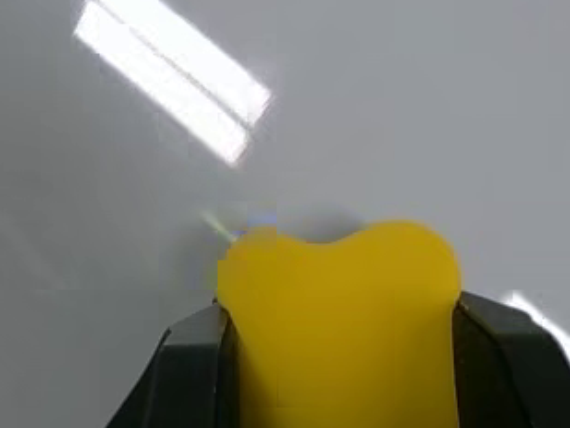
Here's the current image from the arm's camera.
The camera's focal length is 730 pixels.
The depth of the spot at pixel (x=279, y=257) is 9.6 cm.
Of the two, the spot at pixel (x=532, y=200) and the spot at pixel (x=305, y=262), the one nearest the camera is the spot at pixel (x=305, y=262).
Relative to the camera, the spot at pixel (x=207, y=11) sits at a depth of 13.6 cm.
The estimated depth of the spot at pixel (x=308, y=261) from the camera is 9.6 cm.
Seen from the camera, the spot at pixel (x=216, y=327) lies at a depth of 8.5 cm.
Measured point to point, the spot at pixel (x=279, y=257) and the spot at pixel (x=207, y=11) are 6.0 cm apart.
